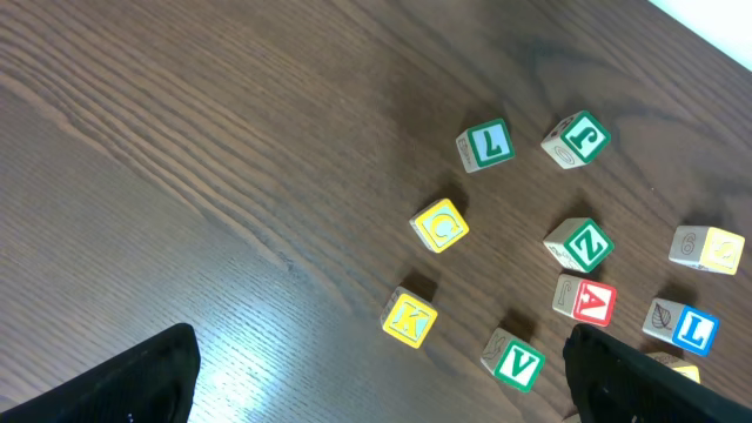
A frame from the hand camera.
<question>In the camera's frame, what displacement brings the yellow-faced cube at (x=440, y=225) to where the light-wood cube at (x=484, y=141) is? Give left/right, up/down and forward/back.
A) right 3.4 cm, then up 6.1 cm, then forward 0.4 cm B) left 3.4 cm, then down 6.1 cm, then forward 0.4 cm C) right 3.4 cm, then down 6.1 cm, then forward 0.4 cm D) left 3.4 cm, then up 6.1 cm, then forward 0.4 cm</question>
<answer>A)</answer>
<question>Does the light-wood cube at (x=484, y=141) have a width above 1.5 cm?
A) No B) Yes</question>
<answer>B)</answer>
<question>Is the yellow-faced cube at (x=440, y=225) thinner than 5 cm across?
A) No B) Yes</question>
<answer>B)</answer>
